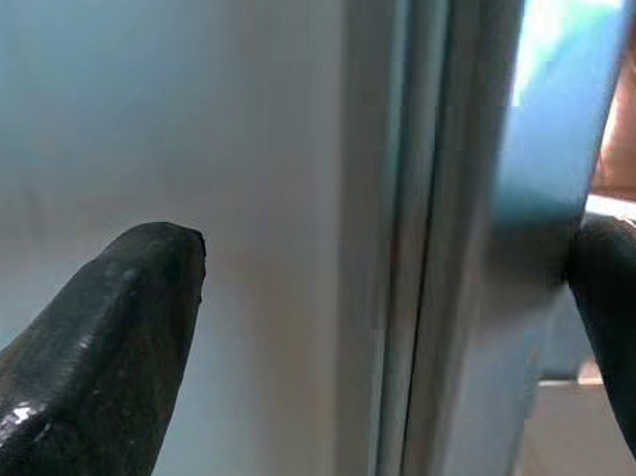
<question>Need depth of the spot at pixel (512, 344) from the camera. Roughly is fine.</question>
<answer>About 4 inches.</answer>
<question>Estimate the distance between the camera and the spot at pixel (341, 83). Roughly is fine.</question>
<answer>About 4 inches.</answer>
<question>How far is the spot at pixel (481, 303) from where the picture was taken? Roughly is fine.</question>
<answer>About 4 inches.</answer>
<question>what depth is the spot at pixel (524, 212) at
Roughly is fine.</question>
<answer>About 3 inches.</answer>
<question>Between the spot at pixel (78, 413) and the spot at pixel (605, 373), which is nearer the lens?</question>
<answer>The spot at pixel (78, 413).</answer>
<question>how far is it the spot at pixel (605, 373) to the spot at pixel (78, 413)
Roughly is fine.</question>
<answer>About 3 inches.</answer>
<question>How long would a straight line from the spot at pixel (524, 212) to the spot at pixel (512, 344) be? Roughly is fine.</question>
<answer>About 1 inch.</answer>
